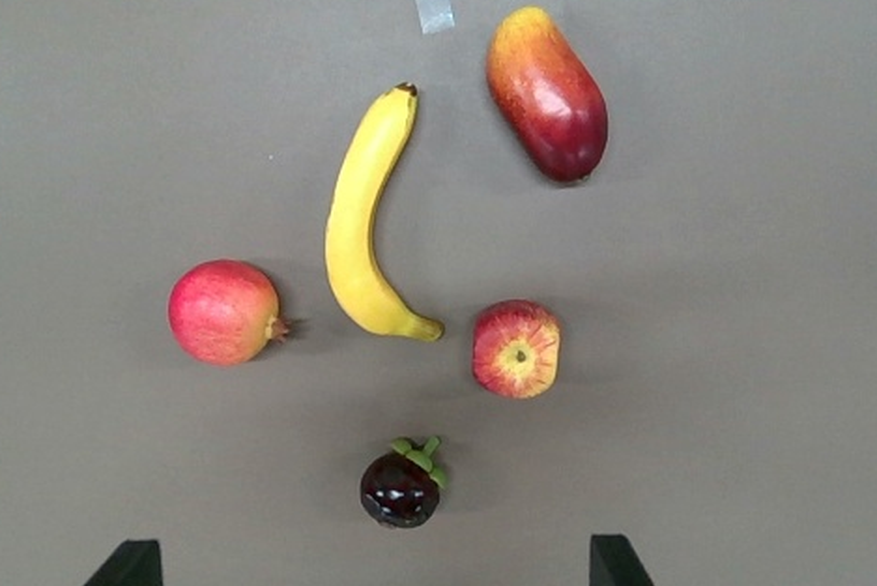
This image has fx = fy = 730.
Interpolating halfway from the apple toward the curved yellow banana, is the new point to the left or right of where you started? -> left
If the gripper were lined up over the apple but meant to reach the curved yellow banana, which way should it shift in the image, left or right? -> left
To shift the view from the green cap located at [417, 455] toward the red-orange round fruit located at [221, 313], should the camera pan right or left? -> left
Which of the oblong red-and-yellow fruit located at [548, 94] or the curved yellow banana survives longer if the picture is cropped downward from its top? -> the curved yellow banana
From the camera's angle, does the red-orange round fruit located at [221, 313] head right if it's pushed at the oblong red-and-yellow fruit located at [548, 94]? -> yes
